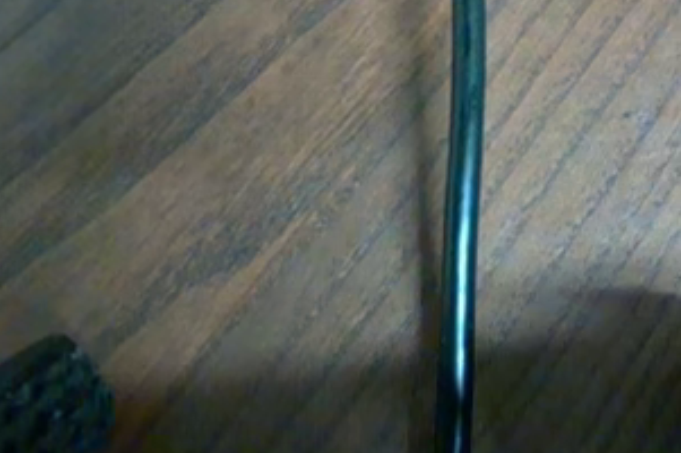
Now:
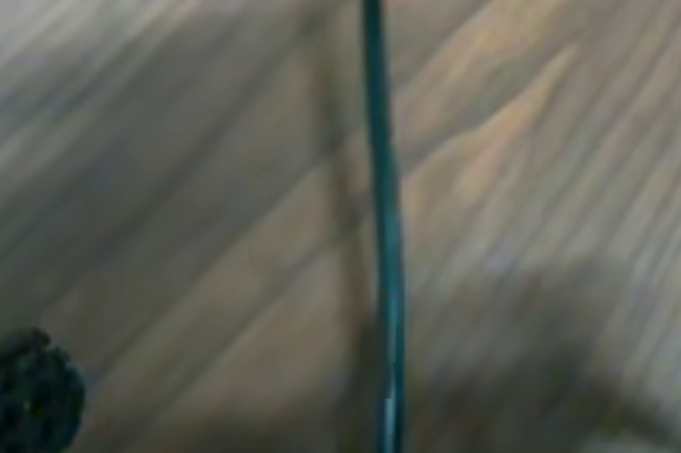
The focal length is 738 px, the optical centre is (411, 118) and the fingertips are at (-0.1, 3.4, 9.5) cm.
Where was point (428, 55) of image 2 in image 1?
out of view
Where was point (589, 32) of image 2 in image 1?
out of view
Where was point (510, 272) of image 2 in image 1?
[580, 9]
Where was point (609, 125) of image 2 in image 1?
out of view
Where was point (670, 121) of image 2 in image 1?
out of view
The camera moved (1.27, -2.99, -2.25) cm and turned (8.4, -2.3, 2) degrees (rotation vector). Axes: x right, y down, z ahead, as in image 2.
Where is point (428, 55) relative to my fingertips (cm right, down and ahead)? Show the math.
Match in image 1: out of view, so can't triangulate
Depth by eye ≈ 16.4 cm
Right of the camera = (x − centre x) × depth ÷ focal length = (428 − 411) × 16.4 ÷ 738 = 0.4 cm
Down from the camera = (y − centre y) × depth ÷ focal length = (55 − 118) × 16.4 ÷ 738 = -1.4 cm
From the fingertips = (right, down, depth) − fingertips = (0.4, -1.4, 16.4) − (-0.1, 3.4, 9.5) = (0.5, -4.8, 6.9) cm
If I closed now, would that point be between the fingertips? no
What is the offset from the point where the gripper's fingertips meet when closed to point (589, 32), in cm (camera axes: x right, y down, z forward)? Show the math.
Match in image 1: out of view, so can't triangulate
Depth by eye ≈ 16.3 cm
Right of the camera = (x − centre x) × depth ÷ focal length = (589 − 411) × 16.3 ÷ 738 = 3.9 cm
Down from the camera = (y − centre y) × depth ÷ focal length = (32 − 118) × 16.3 ÷ 738 = -1.9 cm
From the fingertips = (right, down, depth) − fingertips = (3.9, -1.9, 16.3) − (-0.1, 3.4, 9.5) = (4.0, -5.3, 6.8) cm
If I closed now, would that point be between the fingertips? no
